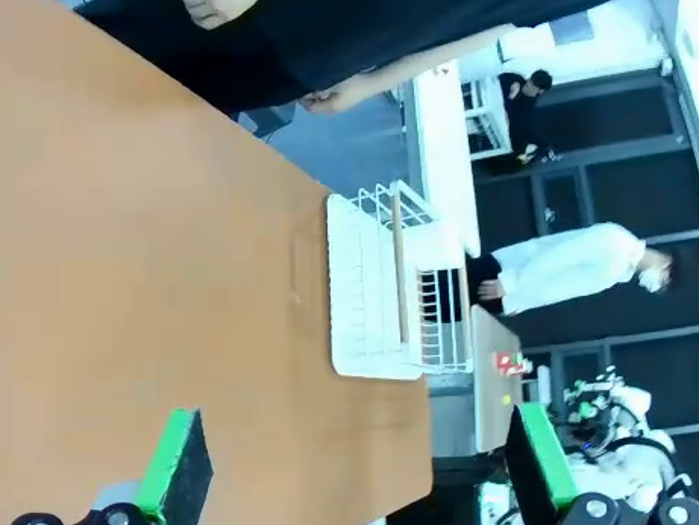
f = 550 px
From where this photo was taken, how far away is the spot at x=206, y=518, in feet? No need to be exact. 2 ft
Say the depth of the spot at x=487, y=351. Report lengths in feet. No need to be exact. 7 ft
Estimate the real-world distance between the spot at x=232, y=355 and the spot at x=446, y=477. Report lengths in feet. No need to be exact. 5 ft
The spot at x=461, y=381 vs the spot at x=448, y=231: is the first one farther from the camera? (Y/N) Y
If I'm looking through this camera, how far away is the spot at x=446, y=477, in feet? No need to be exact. 6 ft
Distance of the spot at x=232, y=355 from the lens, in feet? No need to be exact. 2 ft
